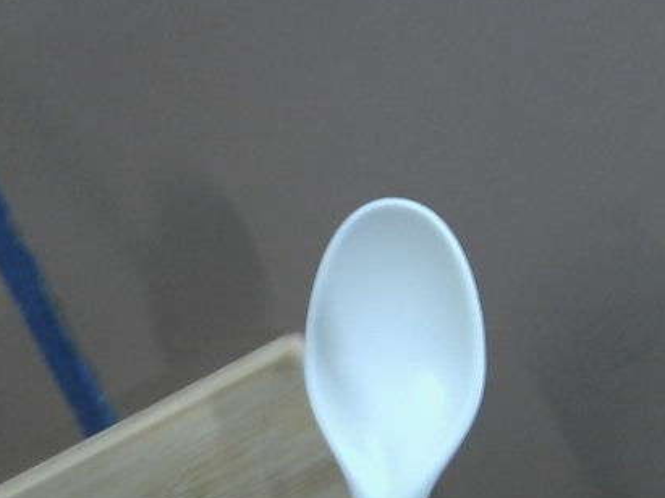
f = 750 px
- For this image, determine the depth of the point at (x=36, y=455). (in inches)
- Roughly 7.6 in from the viewpoint.
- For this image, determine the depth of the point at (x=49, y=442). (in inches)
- Roughly 7.7 in from the viewpoint.
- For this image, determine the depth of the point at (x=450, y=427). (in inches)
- Roughly 5.7 in from the viewpoint.
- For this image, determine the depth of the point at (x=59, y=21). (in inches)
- Roughly 7.7 in from the viewpoint.
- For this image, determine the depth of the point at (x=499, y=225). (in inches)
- Roughly 7.9 in from the viewpoint.
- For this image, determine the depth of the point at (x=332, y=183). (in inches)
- Roughly 7.8 in from the viewpoint.
